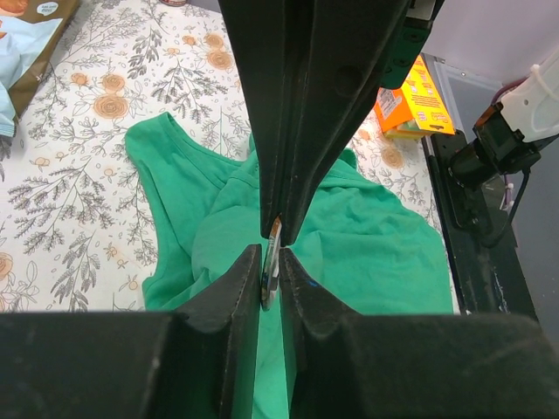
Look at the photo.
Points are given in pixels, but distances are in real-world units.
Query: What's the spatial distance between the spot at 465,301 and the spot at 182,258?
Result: That's roughly 36.8 centimetres.
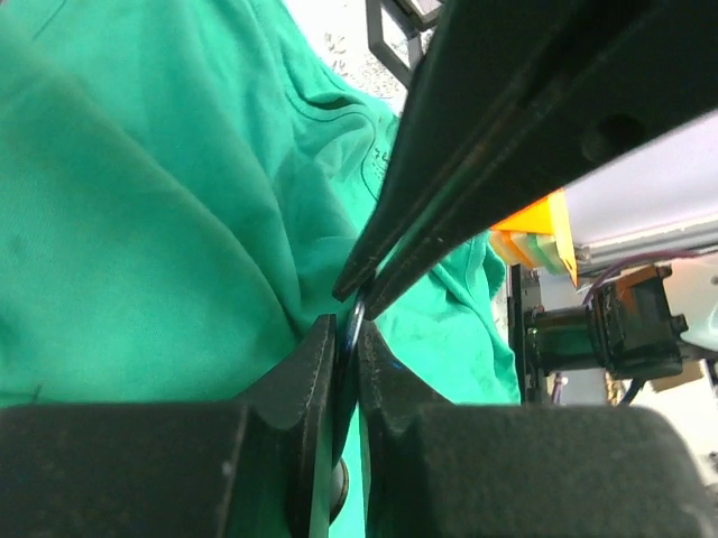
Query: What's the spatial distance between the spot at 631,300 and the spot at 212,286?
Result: That's roughly 37.0 centimetres.
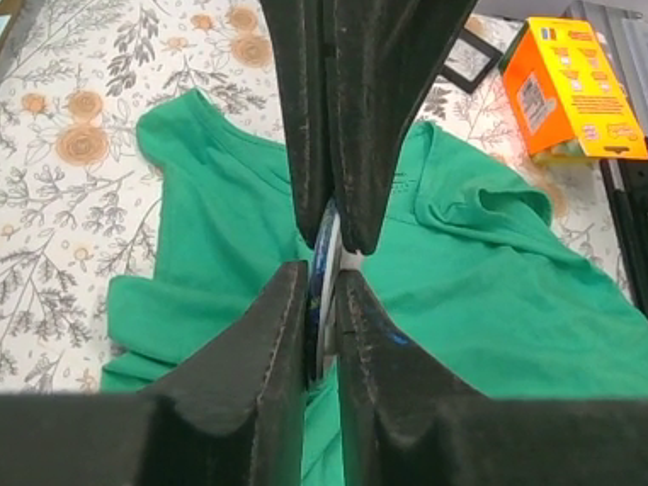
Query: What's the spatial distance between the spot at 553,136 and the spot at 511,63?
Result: That's roughly 10.5 centimetres.
